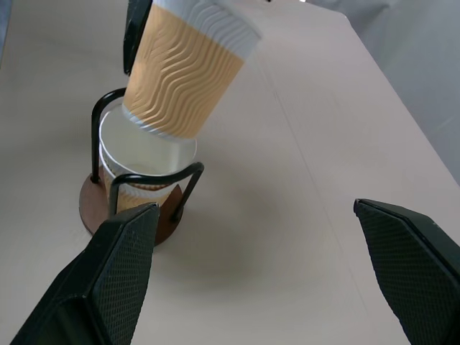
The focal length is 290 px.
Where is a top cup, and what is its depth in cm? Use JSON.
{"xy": [195, 46], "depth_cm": 15.2}
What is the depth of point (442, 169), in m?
0.574
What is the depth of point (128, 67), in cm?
17.9
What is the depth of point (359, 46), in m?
0.729
